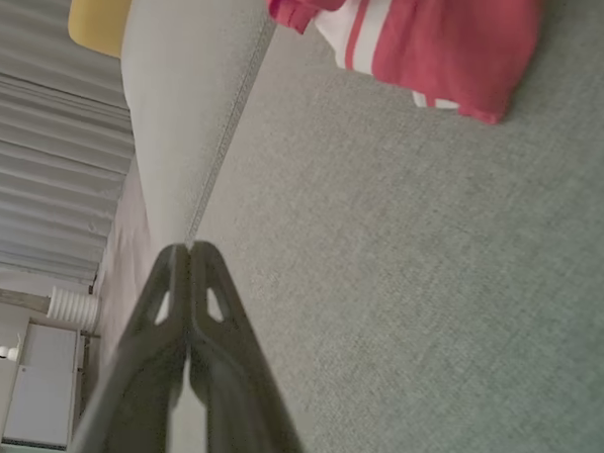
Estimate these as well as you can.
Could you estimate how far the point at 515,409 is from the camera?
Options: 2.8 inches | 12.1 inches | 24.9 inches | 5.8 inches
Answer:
5.8 inches
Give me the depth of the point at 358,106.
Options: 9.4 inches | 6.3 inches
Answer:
9.4 inches
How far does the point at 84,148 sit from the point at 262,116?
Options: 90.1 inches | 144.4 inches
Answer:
144.4 inches
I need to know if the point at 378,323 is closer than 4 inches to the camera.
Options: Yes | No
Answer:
No
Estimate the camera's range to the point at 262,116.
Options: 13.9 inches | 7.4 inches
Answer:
13.9 inches
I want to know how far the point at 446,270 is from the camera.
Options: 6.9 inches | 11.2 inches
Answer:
6.9 inches
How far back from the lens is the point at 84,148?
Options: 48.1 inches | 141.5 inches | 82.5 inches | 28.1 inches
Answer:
141.5 inches
